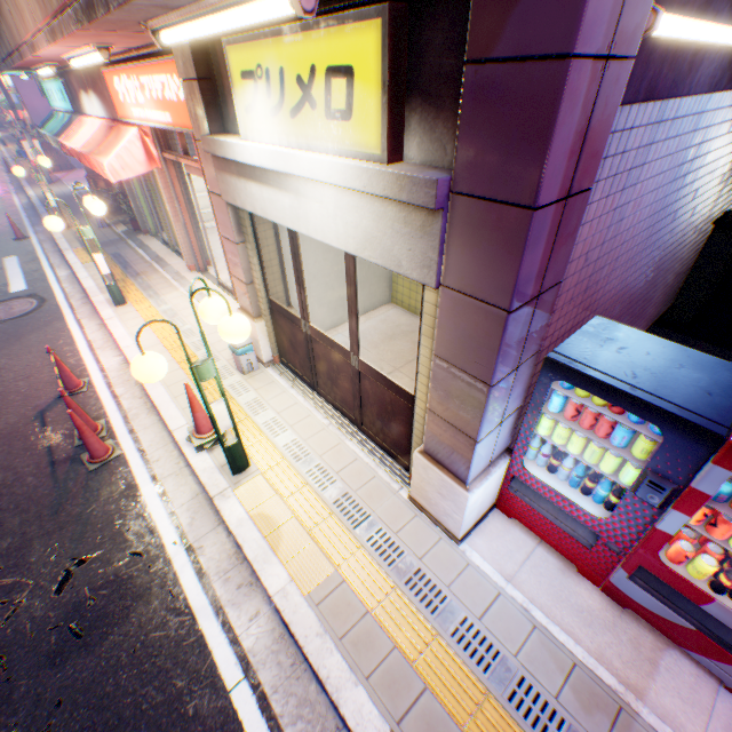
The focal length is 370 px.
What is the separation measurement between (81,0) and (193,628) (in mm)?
5429

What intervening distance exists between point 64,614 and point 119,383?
3.66m

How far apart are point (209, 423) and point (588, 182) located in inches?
182

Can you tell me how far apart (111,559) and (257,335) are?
131 inches

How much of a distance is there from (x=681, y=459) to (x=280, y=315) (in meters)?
4.63

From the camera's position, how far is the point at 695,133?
11.1ft

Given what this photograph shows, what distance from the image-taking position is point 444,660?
298 cm

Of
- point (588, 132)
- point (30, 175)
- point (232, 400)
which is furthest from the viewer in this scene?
point (30, 175)

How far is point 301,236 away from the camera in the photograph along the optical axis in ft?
18.7

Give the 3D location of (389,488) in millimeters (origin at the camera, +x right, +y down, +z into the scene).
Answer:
(273, 1433, 4266)

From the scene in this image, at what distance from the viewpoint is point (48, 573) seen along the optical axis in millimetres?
3811

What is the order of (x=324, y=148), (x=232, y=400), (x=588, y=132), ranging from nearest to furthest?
(x=588, y=132) → (x=324, y=148) → (x=232, y=400)

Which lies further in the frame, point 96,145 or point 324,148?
point 96,145

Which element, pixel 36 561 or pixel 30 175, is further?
pixel 30 175

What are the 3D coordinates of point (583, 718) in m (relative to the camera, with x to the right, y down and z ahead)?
(1.61, 2.61, 2.70)

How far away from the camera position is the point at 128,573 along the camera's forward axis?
3791mm

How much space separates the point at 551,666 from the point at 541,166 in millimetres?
3639

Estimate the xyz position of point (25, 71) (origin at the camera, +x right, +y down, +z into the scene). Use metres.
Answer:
(-8.78, -7.60, 9.45)

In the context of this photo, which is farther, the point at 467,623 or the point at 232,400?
the point at 232,400

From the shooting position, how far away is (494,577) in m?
3.49

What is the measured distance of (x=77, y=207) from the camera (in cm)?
1491

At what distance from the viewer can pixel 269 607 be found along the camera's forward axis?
349 centimetres

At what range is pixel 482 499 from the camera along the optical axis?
356 cm
